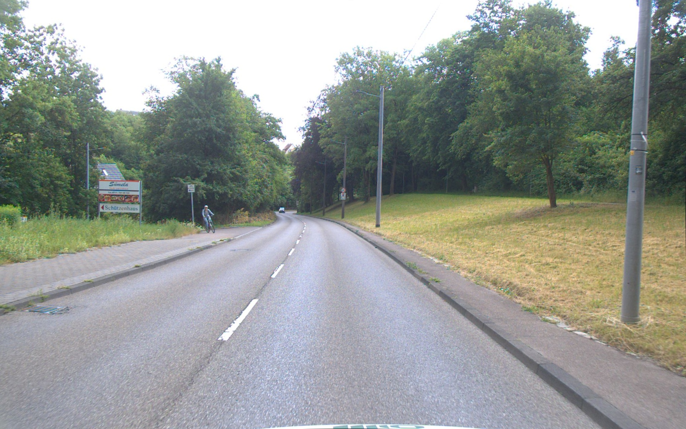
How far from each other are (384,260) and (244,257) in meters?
4.53

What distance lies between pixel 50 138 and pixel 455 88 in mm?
41659

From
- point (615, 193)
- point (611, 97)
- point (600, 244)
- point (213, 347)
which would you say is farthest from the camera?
point (615, 193)

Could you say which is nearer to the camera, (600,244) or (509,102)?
(600,244)

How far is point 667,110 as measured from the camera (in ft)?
81.1

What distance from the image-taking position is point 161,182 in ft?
159

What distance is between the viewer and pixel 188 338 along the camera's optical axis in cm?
689

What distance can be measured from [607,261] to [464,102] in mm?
55391

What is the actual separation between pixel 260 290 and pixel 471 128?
50.5 metres

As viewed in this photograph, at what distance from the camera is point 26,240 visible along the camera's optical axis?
52.6ft

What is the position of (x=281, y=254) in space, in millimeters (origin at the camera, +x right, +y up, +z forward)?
(-2209, -1363, 18863)

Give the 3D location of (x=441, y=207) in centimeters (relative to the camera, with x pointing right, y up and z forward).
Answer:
(787, 32, 4886)

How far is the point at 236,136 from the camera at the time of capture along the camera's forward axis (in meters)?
45.8

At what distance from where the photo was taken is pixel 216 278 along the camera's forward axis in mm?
12548

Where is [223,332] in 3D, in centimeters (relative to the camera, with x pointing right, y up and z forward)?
(-157, -145, 725)

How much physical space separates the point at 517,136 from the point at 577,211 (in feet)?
16.5

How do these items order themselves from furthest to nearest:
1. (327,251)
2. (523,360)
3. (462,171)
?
(462,171), (327,251), (523,360)

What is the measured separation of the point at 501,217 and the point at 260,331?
23091 millimetres

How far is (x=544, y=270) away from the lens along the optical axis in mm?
11636

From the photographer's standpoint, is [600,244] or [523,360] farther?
[600,244]

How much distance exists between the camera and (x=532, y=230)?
2053 cm

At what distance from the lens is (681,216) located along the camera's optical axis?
1893cm

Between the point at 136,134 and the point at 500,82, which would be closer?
the point at 500,82
